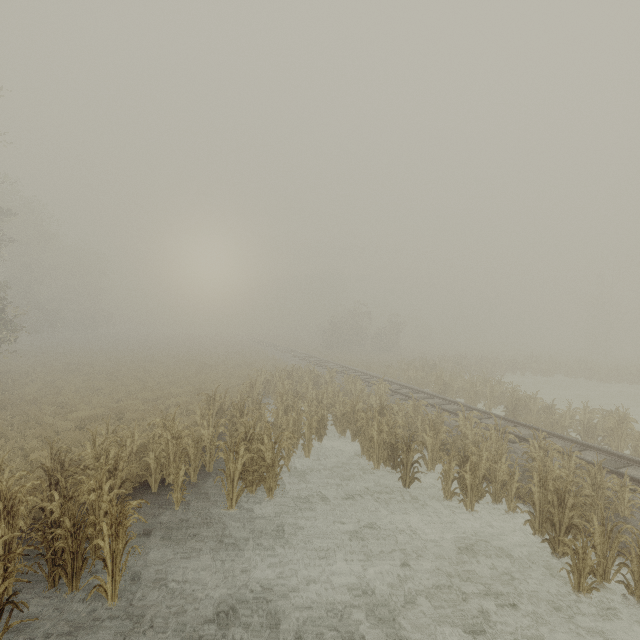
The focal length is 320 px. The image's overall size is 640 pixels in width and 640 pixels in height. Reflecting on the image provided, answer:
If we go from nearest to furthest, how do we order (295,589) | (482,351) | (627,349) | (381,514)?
1. (295,589)
2. (381,514)
3. (482,351)
4. (627,349)

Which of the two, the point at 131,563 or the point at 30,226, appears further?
the point at 30,226

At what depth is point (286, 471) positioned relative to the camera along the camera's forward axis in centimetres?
1036

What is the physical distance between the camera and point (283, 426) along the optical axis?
11.4 metres

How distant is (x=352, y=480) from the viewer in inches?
395

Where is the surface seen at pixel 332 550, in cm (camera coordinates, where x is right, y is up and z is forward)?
(27, -502, 696)

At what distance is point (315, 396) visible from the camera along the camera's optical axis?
15438 millimetres

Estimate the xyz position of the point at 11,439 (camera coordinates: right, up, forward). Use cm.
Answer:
(-1097, -425, 1138)

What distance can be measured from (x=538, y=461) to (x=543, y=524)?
4.66ft

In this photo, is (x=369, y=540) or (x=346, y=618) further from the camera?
(x=369, y=540)

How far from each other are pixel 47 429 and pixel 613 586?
1691cm

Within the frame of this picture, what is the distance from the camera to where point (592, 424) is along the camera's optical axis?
13695mm

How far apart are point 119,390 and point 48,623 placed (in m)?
15.9

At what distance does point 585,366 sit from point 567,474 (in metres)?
30.3

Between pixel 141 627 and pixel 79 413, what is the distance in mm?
10855

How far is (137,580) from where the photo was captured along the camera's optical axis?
594 cm

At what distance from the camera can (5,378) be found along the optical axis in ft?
64.3

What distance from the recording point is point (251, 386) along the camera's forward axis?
16.4 meters

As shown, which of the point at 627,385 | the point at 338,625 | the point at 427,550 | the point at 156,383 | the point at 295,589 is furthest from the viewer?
the point at 627,385

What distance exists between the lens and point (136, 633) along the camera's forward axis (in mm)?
4977

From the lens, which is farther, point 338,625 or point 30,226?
point 30,226

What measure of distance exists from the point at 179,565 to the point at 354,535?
3.77 meters
